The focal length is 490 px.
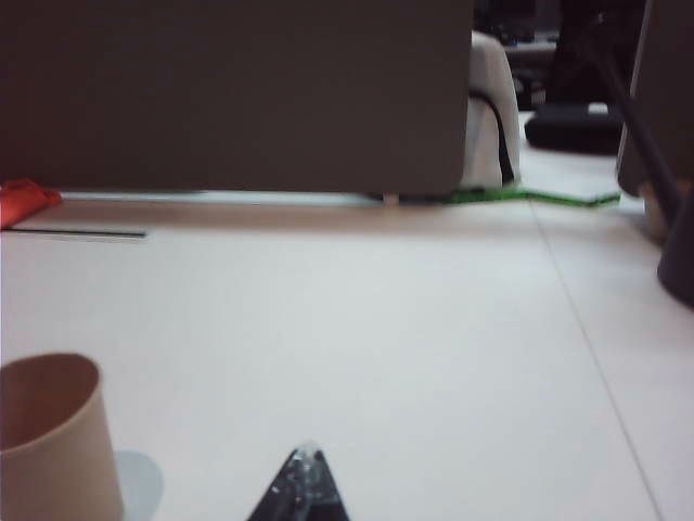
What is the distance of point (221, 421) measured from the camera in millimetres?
361

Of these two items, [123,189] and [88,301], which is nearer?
[88,301]

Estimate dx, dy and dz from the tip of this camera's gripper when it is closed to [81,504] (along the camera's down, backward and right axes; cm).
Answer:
(9.1, -16.3, -13.3)

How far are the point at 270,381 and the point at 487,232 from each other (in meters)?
0.370

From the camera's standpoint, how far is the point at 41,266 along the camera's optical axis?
60.0 centimetres

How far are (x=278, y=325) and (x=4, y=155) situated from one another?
61.7 cm

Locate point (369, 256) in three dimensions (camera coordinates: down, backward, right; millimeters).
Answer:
(-3, -593, 19)

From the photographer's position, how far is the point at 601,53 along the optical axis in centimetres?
59.1

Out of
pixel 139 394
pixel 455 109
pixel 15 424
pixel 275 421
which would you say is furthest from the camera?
pixel 455 109

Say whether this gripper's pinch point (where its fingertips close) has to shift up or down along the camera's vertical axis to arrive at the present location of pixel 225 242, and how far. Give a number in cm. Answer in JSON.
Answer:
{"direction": "up", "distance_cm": 5.9}

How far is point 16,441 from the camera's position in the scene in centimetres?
28.0

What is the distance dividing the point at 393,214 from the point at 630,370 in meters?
0.388

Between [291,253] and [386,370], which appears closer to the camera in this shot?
[386,370]

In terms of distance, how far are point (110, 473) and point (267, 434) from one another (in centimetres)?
10.5

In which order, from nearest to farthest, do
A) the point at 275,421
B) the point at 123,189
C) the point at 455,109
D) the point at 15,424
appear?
the point at 15,424, the point at 275,421, the point at 455,109, the point at 123,189

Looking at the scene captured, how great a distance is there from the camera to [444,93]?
64.3 centimetres

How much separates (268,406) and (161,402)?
84 mm

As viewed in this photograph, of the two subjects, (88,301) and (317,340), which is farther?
(88,301)

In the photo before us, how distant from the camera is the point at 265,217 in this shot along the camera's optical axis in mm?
722

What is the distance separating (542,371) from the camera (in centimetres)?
39.9

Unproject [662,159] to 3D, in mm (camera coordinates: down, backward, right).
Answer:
(-112, -554, 345)

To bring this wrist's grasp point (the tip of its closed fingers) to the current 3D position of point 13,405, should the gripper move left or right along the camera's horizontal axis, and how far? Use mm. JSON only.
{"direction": "left", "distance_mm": 183}

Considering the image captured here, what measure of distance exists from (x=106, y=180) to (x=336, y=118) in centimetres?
38.4

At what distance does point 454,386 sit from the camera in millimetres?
386

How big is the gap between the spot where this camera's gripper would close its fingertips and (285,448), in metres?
0.260

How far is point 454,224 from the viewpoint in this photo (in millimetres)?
673

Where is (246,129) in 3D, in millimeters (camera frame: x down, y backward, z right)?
(-184, -703, -152)
